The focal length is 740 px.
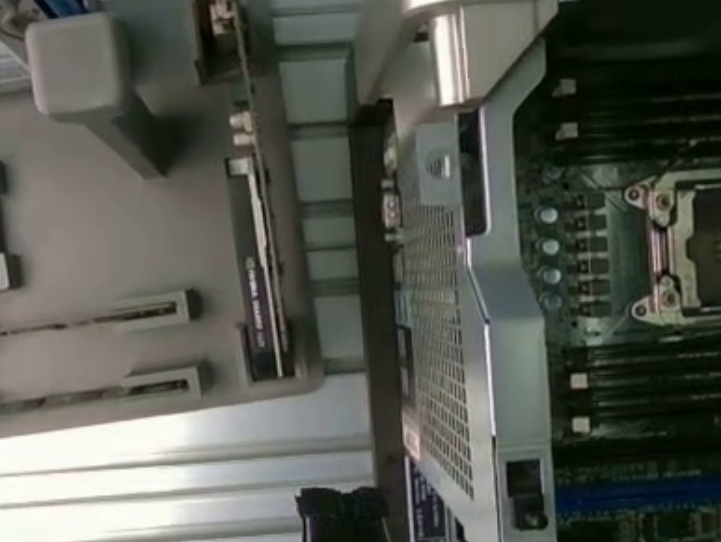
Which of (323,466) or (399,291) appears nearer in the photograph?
(399,291)

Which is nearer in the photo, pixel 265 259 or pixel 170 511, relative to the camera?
pixel 265 259

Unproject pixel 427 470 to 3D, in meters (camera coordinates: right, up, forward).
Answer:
(0.027, -0.083, 0.305)

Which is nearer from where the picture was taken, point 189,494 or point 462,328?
point 462,328

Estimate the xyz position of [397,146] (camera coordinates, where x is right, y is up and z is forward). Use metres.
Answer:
(0.015, 0.054, 0.322)

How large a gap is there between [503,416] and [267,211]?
0.419 ft

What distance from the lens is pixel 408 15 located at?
0.705 ft

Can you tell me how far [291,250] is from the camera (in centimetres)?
36.5

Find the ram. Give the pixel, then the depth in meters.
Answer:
[47,328], 0.345 meters

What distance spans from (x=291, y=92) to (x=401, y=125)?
0.082 metres

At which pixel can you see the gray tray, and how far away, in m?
[82, 192], 0.350 m

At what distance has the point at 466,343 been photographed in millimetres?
227

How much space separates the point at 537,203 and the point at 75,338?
23.4 cm

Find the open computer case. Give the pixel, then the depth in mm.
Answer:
(459, 25), 213 mm

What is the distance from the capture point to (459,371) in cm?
24.1

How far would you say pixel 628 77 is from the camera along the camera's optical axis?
368mm

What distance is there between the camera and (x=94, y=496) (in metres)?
0.356

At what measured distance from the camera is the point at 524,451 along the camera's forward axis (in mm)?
208

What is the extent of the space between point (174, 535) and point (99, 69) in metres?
0.242

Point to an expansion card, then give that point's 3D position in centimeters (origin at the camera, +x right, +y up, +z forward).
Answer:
(252, 213), at (-4.3, 2.3, 28.8)

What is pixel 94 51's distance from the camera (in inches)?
8.63
